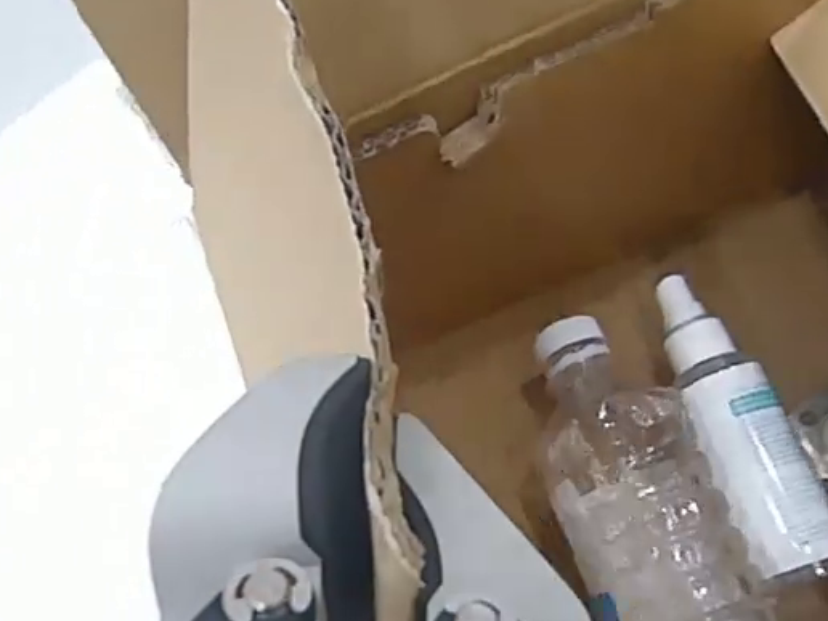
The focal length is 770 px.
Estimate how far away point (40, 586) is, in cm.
46.1
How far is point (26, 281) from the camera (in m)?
0.519
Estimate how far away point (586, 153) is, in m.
0.299
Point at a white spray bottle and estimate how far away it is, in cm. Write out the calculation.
Location: (745, 437)
Opposite edges: (702, 448), (784, 407)
Span in the image = sqrt((784 - 702)^2 + (448 - 407)^2) = 92 px
Actual span: about 3.6 cm
Distance from the camera = focal length * actual span / span in the image = 770 * 3.6 / 92 = 30.1 cm
